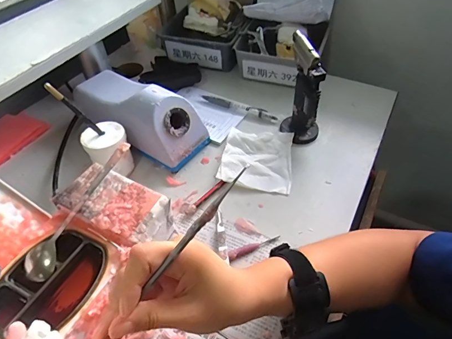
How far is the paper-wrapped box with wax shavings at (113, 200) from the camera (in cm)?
39.8
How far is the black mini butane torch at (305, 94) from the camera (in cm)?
49.8
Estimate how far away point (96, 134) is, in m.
0.408
